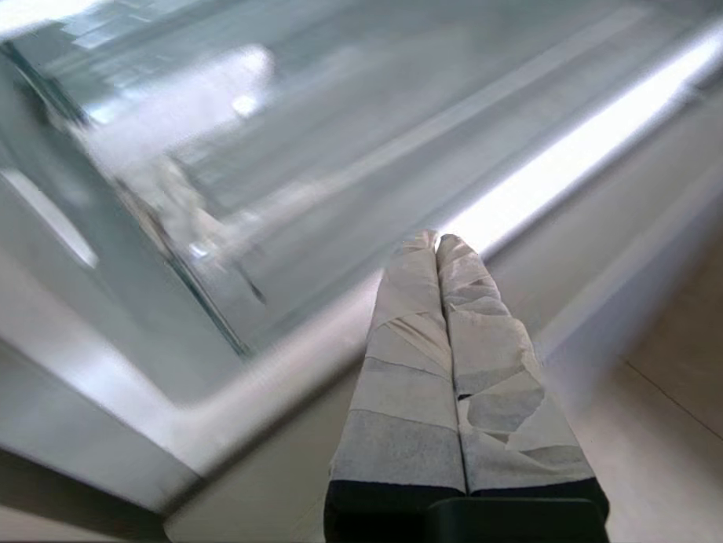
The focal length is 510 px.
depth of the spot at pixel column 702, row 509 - 96.1 centimeters
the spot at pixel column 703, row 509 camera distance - 96.0 centimeters
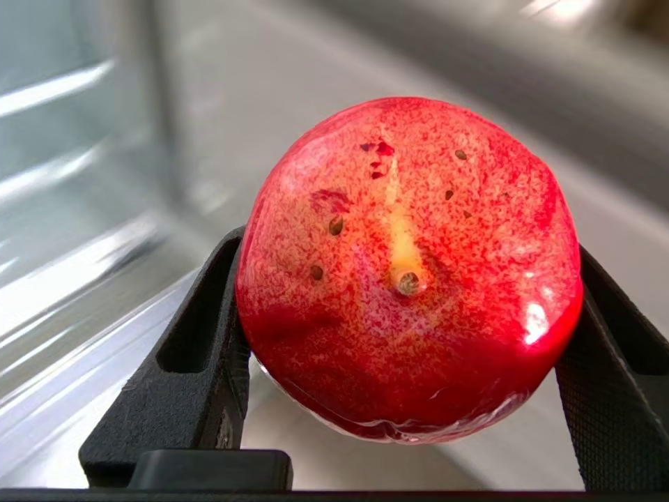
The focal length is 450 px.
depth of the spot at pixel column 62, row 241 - 51.7 centimeters
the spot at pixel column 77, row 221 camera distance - 52.8 centimeters
